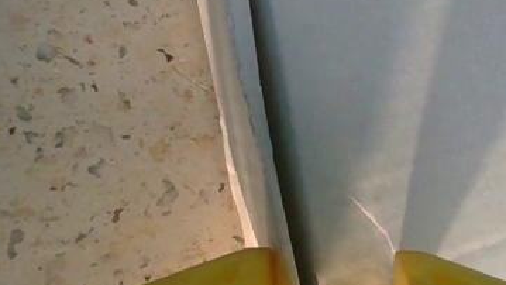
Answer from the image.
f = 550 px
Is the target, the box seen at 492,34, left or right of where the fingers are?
right
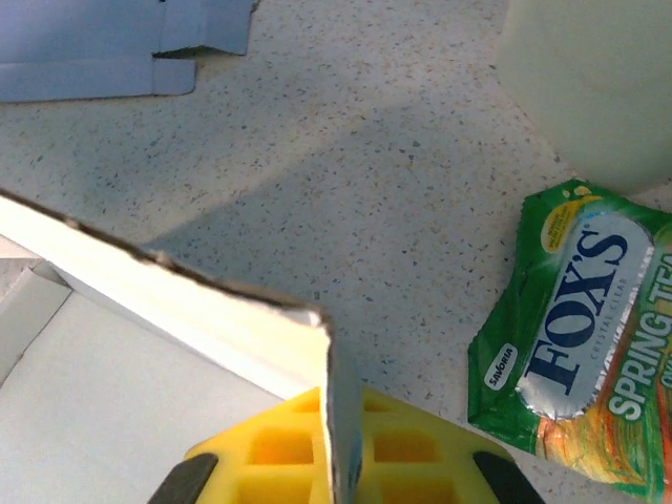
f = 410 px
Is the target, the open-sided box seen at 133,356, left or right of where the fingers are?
left
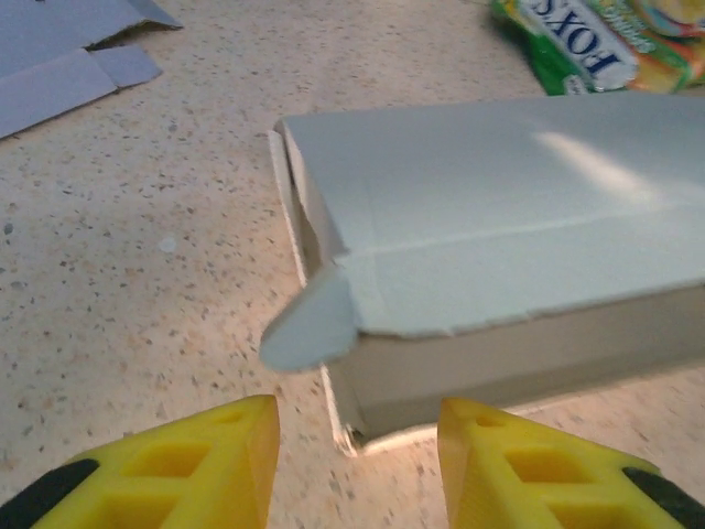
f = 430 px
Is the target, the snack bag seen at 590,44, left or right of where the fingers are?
right
